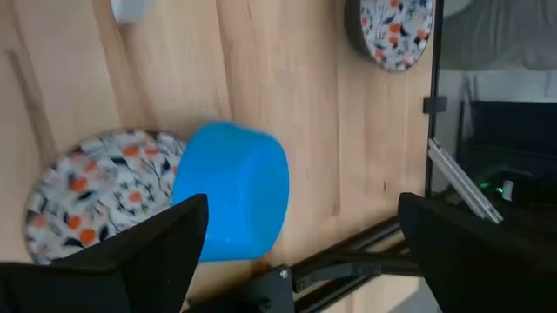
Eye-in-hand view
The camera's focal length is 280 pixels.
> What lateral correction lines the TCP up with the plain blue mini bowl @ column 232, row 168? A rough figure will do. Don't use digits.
left by four centimetres
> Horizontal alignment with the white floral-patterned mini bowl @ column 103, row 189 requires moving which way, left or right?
left
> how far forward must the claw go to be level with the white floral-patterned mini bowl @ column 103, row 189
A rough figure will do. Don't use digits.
ten centimetres
